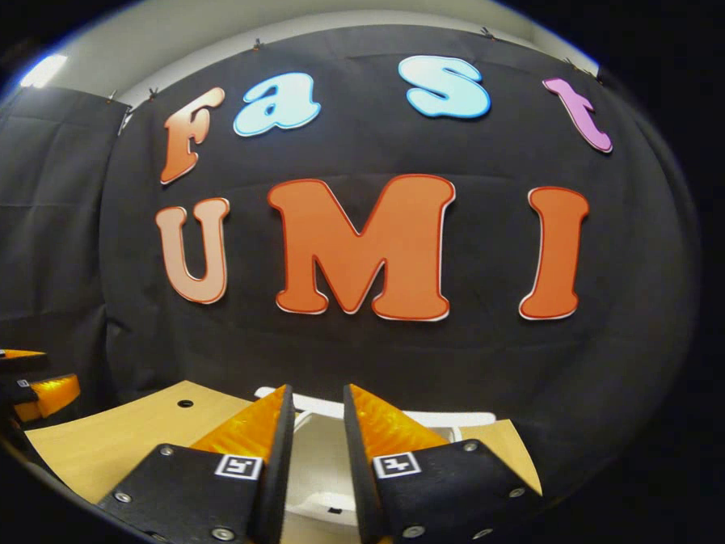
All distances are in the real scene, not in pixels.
point (320, 351) distance from point (320, 279):
0.173 metres
point (320, 279) camera range:
0.485 metres
depth of point (303, 272):
0.488 metres
